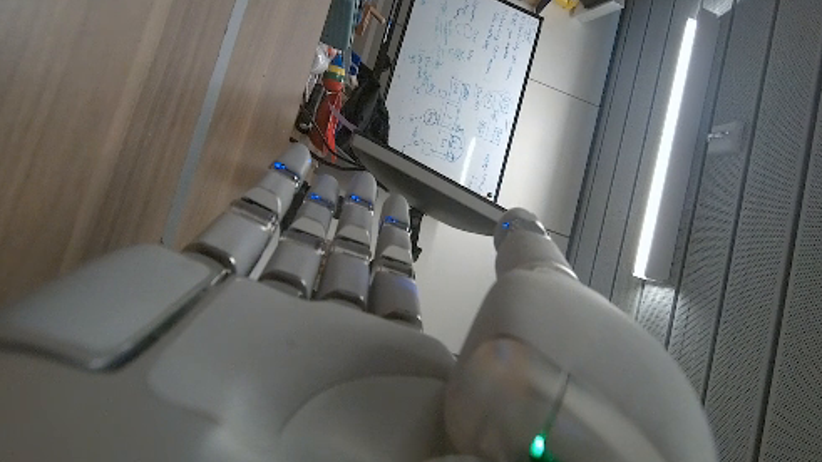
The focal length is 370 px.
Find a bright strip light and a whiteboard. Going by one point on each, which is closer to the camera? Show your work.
Bright strip light: at (665, 153), depth ≈ 170.8 cm
Whiteboard: at (466, 77), depth ≈ 190.6 cm
Depths: 170.8 < 190.6
Answer: bright strip light
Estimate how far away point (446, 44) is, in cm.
186.9
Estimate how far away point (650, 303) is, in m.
1.759
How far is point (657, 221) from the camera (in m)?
1.699
